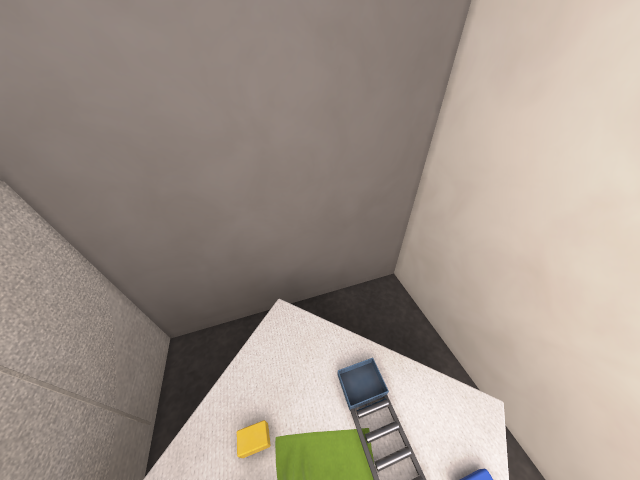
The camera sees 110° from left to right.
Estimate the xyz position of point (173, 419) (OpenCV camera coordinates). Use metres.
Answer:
(-0.934, 1.145, 1.433)

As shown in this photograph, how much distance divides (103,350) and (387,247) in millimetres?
1947

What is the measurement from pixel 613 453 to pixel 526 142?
127.2cm

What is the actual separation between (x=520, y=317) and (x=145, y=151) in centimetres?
191.8

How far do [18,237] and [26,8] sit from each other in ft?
2.604

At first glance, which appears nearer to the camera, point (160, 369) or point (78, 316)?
point (78, 316)

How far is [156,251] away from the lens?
129.8 centimetres

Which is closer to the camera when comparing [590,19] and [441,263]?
[590,19]

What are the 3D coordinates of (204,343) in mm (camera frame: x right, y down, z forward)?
(-920, 825, 1790)

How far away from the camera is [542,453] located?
1.164 metres

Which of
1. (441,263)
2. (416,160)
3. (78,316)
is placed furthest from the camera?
(441,263)

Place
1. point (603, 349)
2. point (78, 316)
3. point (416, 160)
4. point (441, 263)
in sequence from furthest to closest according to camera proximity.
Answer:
1. point (441, 263)
2. point (416, 160)
3. point (78, 316)
4. point (603, 349)

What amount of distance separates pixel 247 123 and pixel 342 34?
0.541 meters

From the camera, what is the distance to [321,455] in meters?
0.763

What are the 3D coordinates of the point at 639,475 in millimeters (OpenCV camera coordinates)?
(1167, 860, 821)

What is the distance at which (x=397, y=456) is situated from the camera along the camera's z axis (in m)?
0.722

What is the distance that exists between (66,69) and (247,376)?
1299 millimetres

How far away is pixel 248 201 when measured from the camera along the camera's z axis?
1276mm

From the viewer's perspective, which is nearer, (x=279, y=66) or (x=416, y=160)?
(x=279, y=66)

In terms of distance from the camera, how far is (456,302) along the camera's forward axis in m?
1.506

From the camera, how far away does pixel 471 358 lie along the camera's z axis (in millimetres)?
1492

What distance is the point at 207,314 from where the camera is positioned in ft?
5.837

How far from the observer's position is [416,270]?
186.2 centimetres
